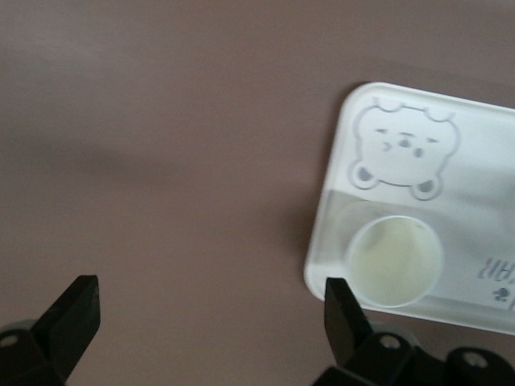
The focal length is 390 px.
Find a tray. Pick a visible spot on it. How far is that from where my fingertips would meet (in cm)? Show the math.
Where the fingertips would meet: pixel (211, 297), depth ≈ 16.4 cm
Tray: pixel (490, 139), depth ≈ 36.9 cm
Forward = object depth - fingertip depth = 36.9 - 16.4 = 20.5 cm
Right of the fingertips ≈ 25.7 cm
Down from the fingertips ≈ -7.6 cm
Straight-line distance = √(forward² + right² + down²) = √(20.5² + 25.7² + (-7.6)²) = 33.7 cm
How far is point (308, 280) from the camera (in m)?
0.38
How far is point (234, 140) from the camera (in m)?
0.37
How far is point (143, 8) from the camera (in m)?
0.35
